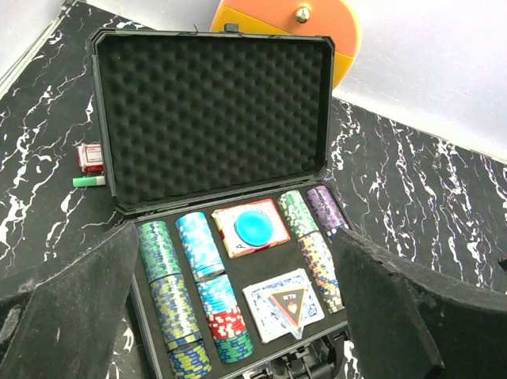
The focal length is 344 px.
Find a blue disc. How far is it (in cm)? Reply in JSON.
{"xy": [255, 226], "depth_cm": 44.8}
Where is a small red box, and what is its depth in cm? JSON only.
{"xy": [90, 156], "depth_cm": 47.8}
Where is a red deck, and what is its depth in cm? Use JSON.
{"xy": [229, 243], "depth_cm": 43.3}
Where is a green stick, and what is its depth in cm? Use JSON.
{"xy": [88, 181], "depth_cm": 46.8}
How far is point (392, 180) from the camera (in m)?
0.684
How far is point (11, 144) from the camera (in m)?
0.468
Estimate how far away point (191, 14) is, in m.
0.670
